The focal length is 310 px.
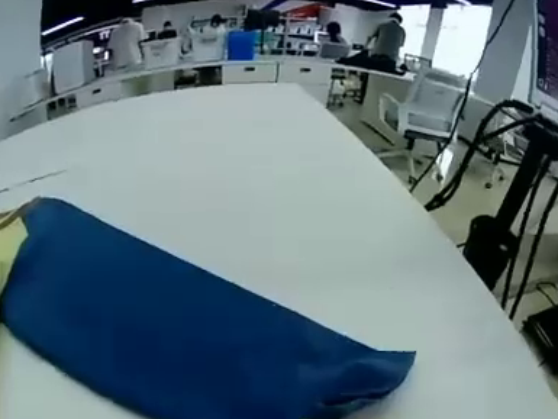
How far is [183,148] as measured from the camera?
43.9 centimetres

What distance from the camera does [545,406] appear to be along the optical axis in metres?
0.106

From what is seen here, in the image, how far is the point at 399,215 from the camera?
11.42 inches

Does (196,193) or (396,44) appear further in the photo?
(396,44)

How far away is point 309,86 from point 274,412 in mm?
2397

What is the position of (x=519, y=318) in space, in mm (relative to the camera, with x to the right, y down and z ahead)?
(1204, 479, 1106)

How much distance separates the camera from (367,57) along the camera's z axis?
2358 millimetres

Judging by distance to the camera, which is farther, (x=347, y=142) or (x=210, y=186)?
(x=347, y=142)

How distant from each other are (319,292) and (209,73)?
16.831 feet

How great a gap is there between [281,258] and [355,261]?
2.24 inches

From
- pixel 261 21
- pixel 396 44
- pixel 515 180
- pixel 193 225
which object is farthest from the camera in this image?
pixel 261 21

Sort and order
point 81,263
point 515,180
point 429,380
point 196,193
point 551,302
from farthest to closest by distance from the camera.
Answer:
point 551,302 > point 515,180 > point 196,193 > point 81,263 > point 429,380

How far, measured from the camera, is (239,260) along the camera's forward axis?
0.226 m

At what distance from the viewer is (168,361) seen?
0.139 m

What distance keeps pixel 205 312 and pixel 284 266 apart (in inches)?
2.88

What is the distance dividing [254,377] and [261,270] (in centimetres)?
9.5

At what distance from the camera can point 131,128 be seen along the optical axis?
567 mm

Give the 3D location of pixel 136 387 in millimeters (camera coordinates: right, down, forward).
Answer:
(-79, 88, 128)

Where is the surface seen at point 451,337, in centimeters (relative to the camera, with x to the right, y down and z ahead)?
(11.3, 7.9, 16.3)

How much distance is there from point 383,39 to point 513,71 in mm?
1854

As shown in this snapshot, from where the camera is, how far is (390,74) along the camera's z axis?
2263mm

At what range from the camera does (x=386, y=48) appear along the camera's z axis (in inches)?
150.15

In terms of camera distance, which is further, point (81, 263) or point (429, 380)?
point (81, 263)
